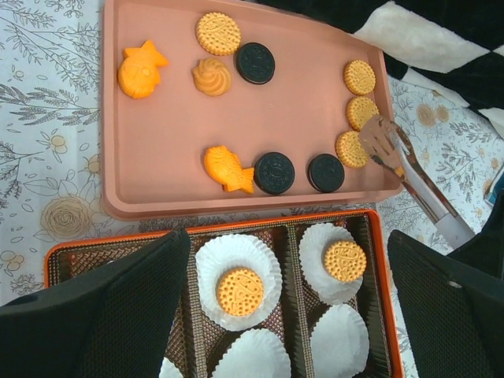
Operator: How far does the tray at (282, 116) sit to either side of the jaws?
Robot: left: 1.2 centimeters
Operator: How far ahead of the fingertips is the orange cookie at (240, 291), measured along the gripper's pointing direction?
Robot: 6.4 centimeters
Operator: Checking: how far is the tray at (282, 116) from my camera right now?
Robot: 39.9 centimeters
Operator: How far to the left or right of where the gripper is pointing is the black cookie at (254, 59)?
Robot: left: 4.3 centimeters
